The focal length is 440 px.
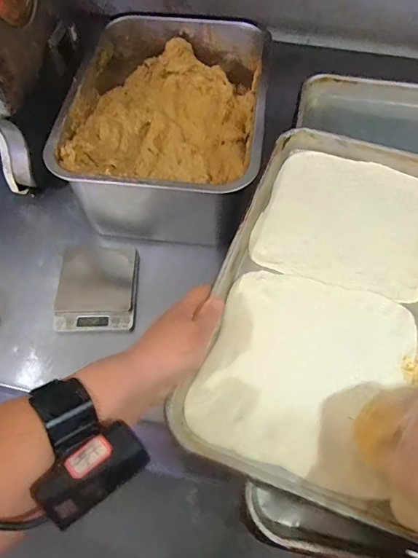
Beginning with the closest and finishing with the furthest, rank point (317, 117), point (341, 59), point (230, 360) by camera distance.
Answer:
point (230, 360)
point (317, 117)
point (341, 59)

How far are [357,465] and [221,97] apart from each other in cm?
54.6

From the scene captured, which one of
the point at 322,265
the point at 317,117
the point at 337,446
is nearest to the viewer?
the point at 337,446

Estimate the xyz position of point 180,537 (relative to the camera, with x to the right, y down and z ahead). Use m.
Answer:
(-0.075, 0.677, 1.144)

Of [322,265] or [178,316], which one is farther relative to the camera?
[322,265]

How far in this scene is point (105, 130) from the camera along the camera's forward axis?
0.610 m

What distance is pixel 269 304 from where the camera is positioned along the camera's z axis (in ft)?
1.470

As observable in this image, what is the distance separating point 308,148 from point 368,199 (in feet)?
0.331

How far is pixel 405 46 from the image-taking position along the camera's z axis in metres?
0.899

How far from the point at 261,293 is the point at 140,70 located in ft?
1.560

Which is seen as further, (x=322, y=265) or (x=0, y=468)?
(x=322, y=265)

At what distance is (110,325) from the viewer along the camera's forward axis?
0.575 metres

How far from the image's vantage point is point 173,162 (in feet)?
2.087

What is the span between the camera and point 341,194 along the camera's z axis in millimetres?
523

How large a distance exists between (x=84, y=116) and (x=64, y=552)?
1006 millimetres

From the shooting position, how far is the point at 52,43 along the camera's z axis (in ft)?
2.058

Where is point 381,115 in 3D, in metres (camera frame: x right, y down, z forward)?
(0.258, -0.244, 0.652)

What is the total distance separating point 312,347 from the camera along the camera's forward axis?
16.94 inches

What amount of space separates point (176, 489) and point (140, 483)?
0.101 metres

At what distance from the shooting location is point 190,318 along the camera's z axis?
1.275 feet

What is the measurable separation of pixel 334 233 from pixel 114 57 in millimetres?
472

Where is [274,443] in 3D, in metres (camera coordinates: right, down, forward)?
(0.058, 0.146, 0.387)

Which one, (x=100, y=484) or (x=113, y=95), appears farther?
(x=113, y=95)
